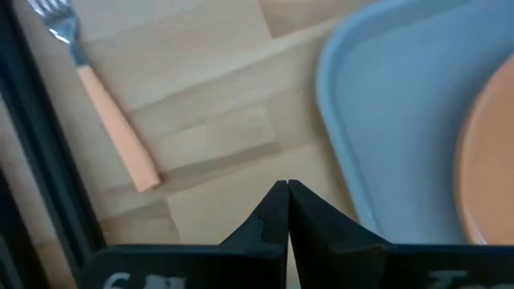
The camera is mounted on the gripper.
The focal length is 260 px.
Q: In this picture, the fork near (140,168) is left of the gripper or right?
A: left
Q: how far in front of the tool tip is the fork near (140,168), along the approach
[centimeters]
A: approximately 9.1 centimetres
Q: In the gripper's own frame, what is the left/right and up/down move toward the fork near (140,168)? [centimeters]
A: left by 10.5 centimetres; down by 3.1 centimetres
